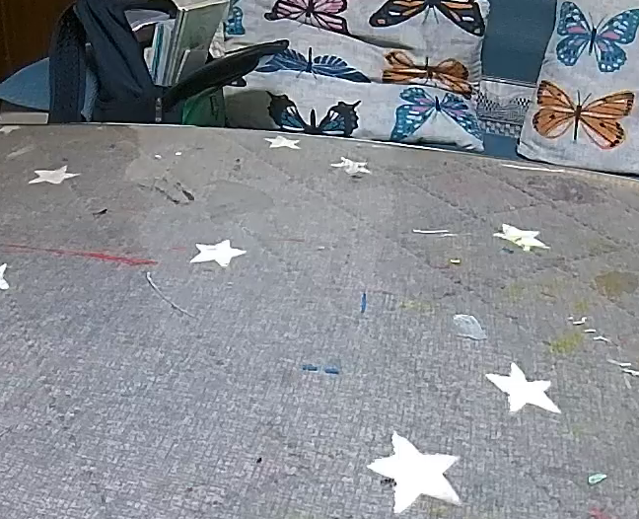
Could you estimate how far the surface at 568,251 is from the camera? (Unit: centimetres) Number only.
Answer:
31.5
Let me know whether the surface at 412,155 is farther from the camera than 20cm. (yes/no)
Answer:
yes
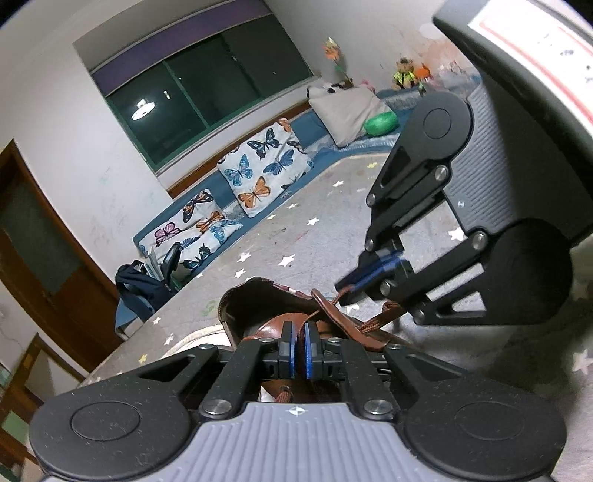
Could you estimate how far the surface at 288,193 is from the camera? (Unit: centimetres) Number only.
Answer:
166.8
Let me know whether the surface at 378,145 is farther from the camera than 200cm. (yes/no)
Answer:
no
